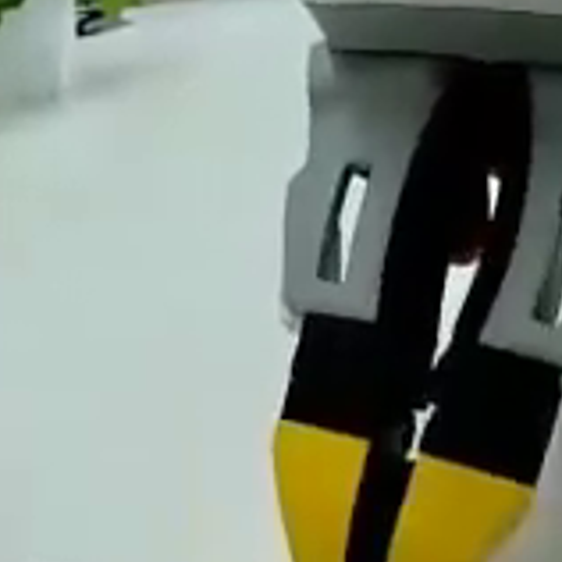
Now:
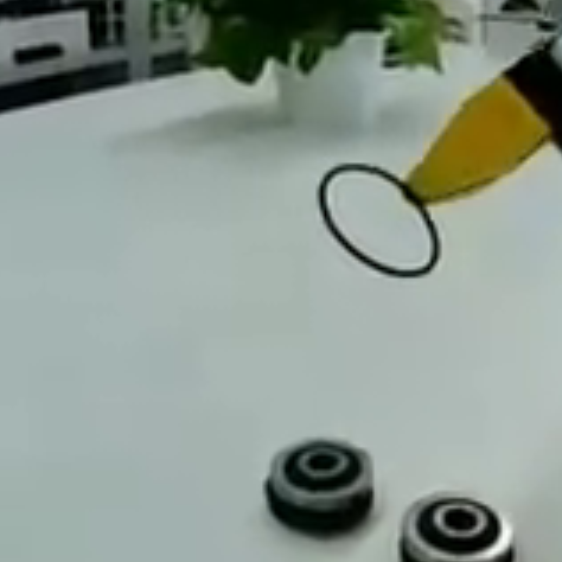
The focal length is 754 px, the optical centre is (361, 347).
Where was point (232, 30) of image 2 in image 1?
out of view
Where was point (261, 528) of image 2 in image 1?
out of view
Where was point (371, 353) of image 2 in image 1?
[92, 382]
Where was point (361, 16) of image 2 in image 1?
out of view
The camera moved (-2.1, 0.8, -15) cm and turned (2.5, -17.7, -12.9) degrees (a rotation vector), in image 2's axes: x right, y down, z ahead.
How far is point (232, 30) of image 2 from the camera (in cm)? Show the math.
Match in image 1: out of view, so can't triangulate
Estimated depth ≈ 87.9 cm
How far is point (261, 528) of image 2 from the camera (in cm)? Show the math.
Match in image 1: out of view, so can't triangulate
Estimated depth ≈ 29.4 cm
